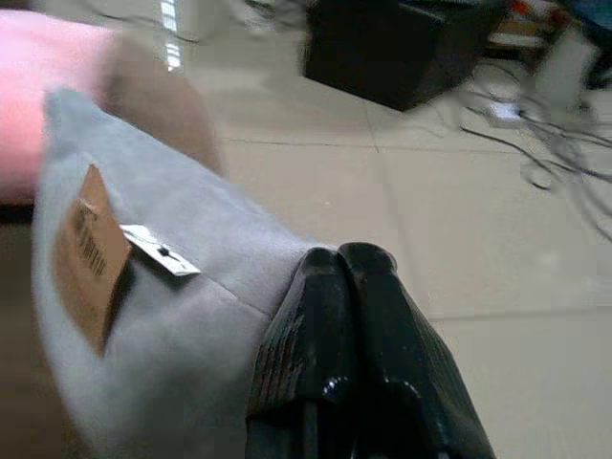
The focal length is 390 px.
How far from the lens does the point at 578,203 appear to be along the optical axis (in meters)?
1.21

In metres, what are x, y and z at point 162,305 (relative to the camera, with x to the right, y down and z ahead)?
(-0.043, 0.022, 0.116)

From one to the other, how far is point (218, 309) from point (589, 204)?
1438mm

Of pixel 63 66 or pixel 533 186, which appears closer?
pixel 63 66

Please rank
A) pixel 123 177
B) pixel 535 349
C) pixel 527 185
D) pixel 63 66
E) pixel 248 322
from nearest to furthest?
pixel 248 322
pixel 123 177
pixel 63 66
pixel 535 349
pixel 527 185

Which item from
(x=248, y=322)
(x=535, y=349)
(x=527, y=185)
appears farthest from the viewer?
(x=527, y=185)

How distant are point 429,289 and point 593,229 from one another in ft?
1.99

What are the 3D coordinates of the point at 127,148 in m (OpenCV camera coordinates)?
(-0.084, -0.038, 0.181)

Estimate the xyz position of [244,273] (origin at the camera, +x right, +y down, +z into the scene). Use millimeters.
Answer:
(-18, 12, 106)

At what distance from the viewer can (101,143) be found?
191 mm

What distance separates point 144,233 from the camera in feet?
0.43

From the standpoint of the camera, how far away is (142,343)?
0.388ft

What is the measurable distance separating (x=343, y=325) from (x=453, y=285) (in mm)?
977

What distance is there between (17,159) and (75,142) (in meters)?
0.16

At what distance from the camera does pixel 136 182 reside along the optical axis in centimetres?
15.6

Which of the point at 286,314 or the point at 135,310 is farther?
the point at 135,310

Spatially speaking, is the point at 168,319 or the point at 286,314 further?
the point at 168,319

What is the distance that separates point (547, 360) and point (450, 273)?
28.7cm

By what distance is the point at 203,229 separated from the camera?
4.88 inches

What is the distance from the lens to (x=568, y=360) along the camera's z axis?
917mm

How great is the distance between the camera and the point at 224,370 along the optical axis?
4.01 inches

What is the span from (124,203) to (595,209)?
1.43 meters

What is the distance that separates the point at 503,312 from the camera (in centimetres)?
95.3
